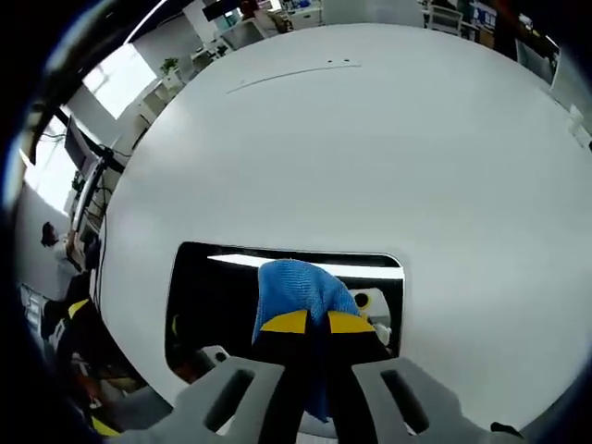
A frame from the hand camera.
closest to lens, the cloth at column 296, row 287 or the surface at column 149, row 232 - The cloth at column 296, row 287.
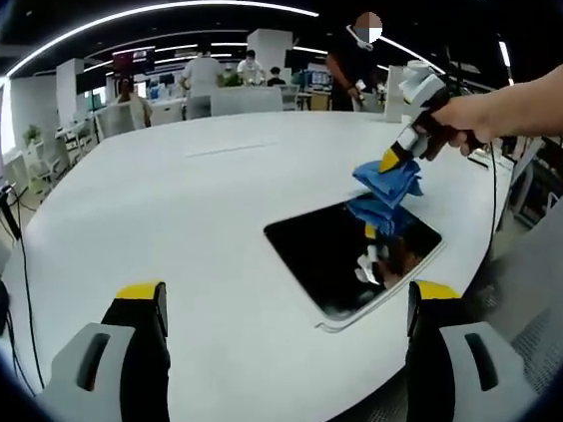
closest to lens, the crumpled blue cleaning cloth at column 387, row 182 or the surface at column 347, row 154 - The crumpled blue cleaning cloth at column 387, row 182.
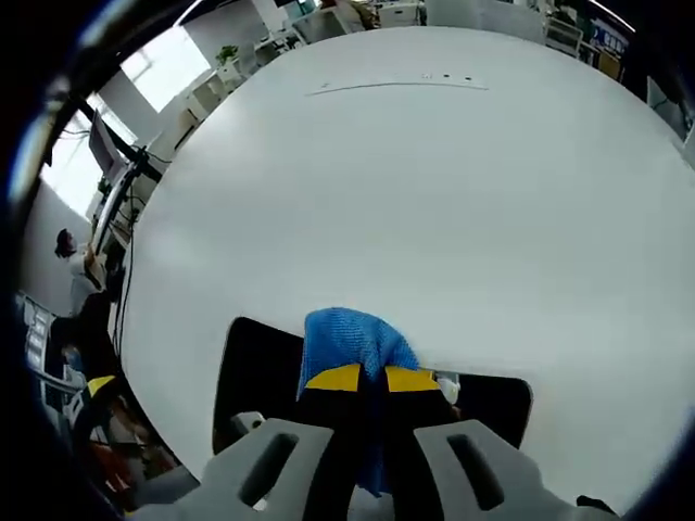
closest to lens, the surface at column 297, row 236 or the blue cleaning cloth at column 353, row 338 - The blue cleaning cloth at column 353, row 338.
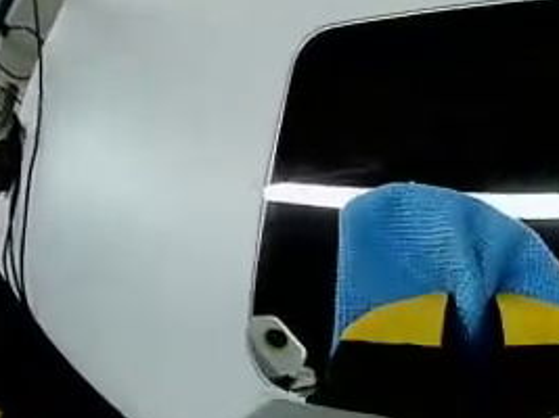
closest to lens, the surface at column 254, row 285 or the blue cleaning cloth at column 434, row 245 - The blue cleaning cloth at column 434, row 245.
